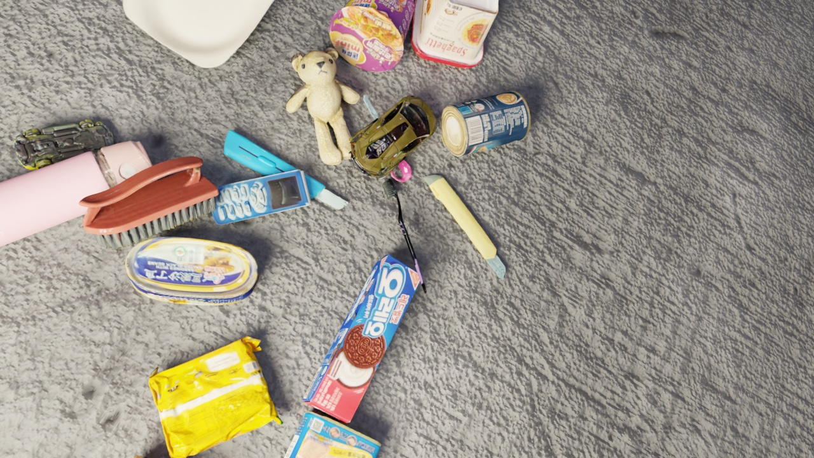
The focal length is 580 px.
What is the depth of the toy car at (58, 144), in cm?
69.9
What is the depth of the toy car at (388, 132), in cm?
79.8
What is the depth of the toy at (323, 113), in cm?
79.3
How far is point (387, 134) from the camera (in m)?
0.818
